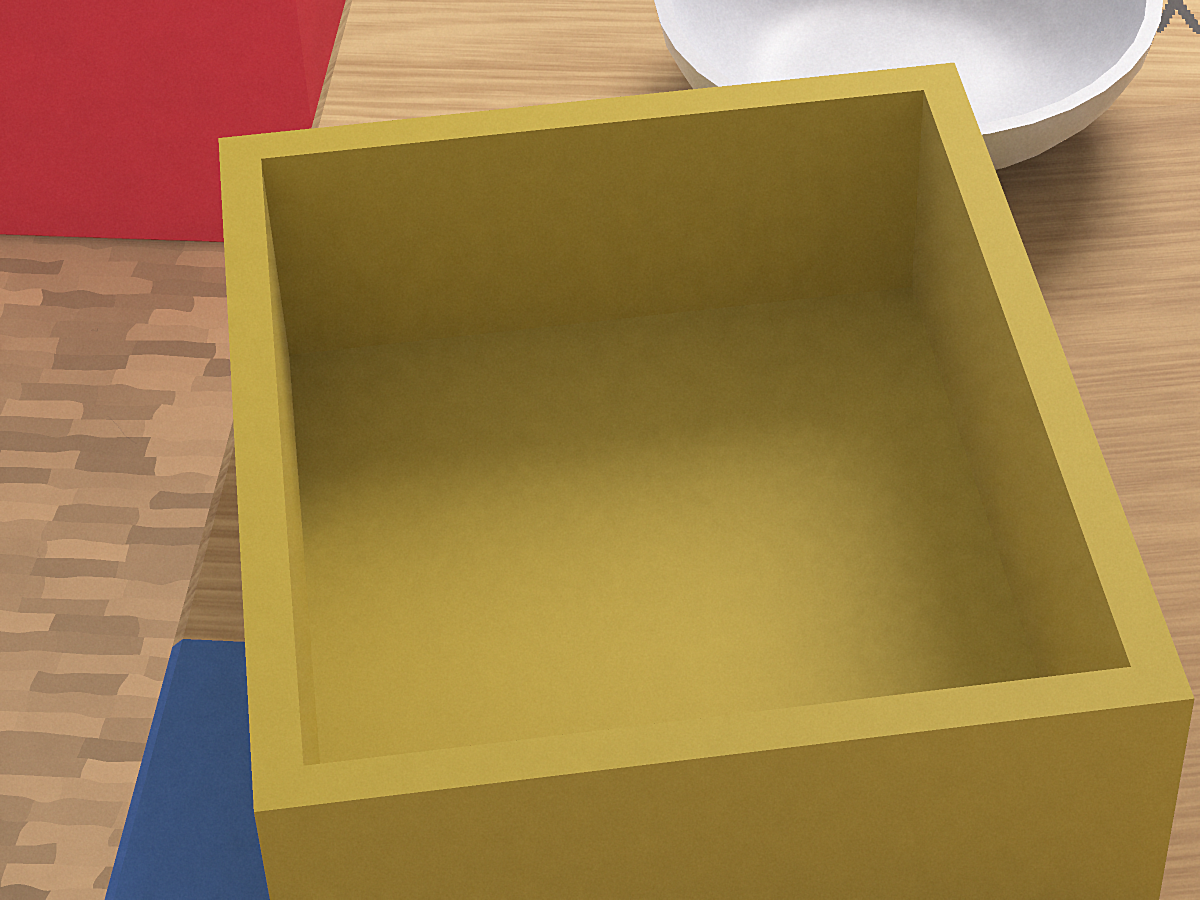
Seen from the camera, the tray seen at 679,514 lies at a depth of 46.1 centimeters.
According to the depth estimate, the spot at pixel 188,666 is 44.5 centimeters from the camera.
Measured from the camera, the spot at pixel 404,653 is 44.0 centimeters away.
